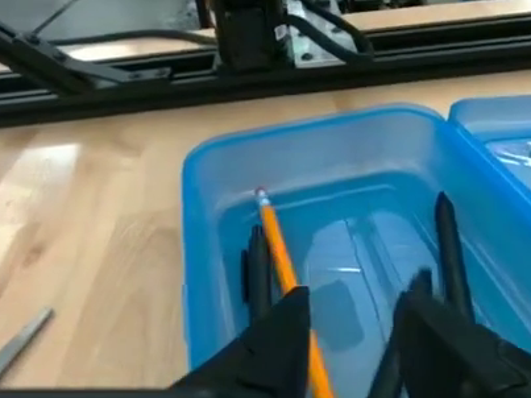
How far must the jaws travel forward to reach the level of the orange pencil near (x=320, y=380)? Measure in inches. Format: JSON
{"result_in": 1.2}

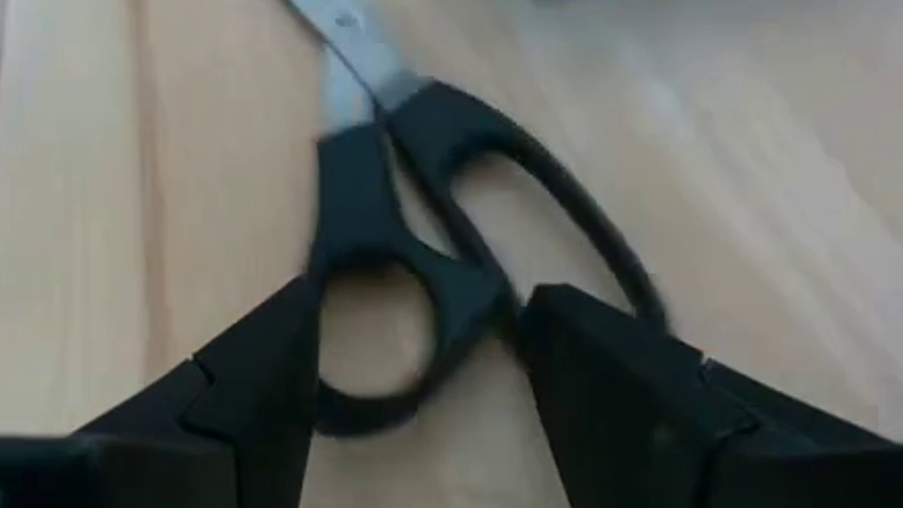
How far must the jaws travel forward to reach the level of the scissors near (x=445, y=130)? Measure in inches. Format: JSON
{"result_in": 1.8}

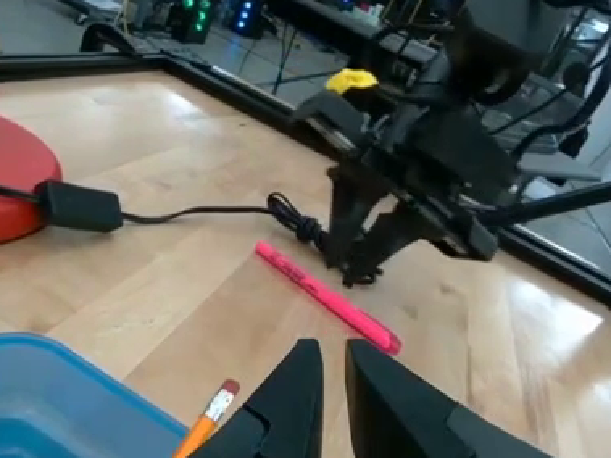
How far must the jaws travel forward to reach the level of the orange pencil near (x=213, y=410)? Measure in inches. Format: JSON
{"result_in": 2.9}

